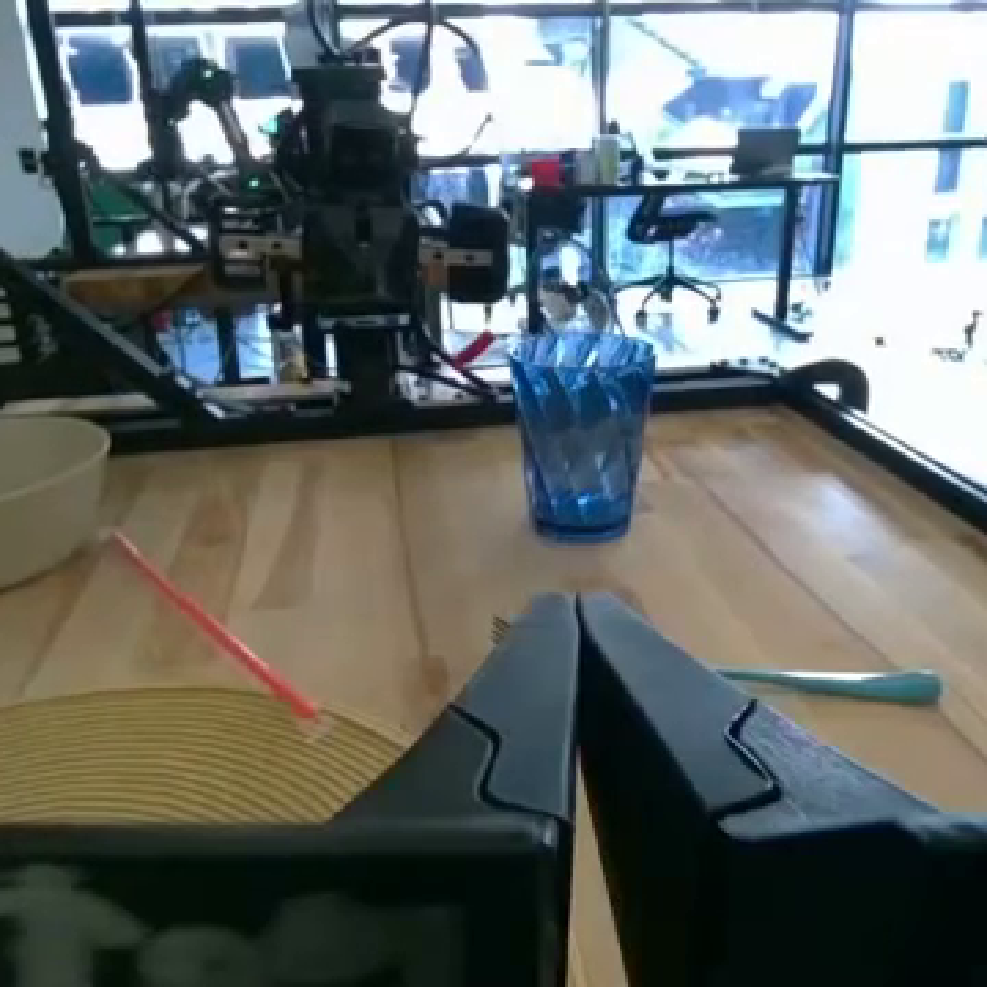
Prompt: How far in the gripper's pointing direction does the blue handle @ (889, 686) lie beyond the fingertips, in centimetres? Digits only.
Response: 24.6

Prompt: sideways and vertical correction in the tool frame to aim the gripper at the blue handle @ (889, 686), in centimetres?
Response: right: 16.0 / down: 16.7

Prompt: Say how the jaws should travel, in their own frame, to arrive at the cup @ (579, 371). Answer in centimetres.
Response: right: 3.1 / down: 6.2 / forward: 40.7

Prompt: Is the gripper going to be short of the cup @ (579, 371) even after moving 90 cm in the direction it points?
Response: no

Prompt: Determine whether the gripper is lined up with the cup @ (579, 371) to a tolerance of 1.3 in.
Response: no

